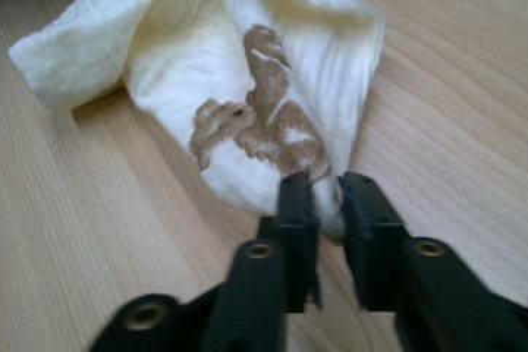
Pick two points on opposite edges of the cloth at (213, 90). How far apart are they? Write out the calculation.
True size ~ 16.7 cm
Endpoints: (11, 49), (358, 121)
Size in the image = sqrt((358 - 11)**2 + (121 - 49)**2) = 354 px
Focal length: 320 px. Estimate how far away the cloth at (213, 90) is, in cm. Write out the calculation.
Distance = focal length * true size / size in the image = 320 * 16.7 / 354 = 15.1 cm
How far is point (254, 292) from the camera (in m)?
0.056
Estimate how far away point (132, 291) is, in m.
0.132
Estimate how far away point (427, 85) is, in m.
0.164
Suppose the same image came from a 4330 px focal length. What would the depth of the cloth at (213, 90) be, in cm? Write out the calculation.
Distance = focal length * true size / size in the image = 4330 * 16.7 / 354 = 204.3 cm
